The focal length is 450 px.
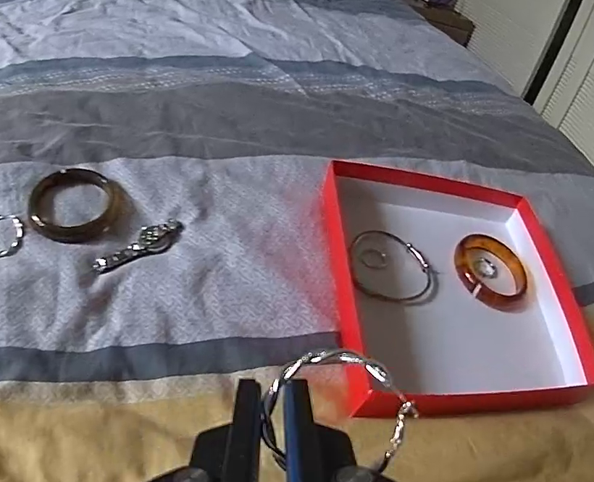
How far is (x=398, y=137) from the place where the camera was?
48.7 centimetres

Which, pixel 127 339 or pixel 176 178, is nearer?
pixel 127 339

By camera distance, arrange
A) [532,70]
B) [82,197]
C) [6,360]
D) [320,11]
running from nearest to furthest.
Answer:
[6,360] < [82,197] < [320,11] < [532,70]

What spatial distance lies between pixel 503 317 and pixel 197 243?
0.833 feet

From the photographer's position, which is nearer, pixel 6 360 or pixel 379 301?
pixel 6 360

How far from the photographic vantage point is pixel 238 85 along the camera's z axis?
507 millimetres

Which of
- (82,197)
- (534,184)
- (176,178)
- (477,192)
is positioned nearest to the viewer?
(82,197)

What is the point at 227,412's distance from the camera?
9.34 inches

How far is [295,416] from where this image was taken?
0.322ft

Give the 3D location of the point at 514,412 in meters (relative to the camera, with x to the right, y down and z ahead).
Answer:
(0.153, 0.115, 0.265)

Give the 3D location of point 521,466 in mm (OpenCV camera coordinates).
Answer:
(152, 146, 242)

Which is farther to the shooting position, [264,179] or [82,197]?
[264,179]

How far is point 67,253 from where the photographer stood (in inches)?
11.35

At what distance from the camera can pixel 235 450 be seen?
85 millimetres

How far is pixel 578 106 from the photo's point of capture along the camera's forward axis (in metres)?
1.24

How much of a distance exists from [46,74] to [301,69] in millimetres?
335

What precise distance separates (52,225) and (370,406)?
0.829 ft

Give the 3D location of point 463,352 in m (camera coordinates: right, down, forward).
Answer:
(0.125, 0.081, 0.308)

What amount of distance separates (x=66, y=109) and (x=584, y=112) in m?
1.47

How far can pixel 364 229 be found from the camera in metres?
0.37

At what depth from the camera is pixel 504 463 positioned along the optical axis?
239 millimetres

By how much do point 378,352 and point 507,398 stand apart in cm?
9.4

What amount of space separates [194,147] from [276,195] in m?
0.10
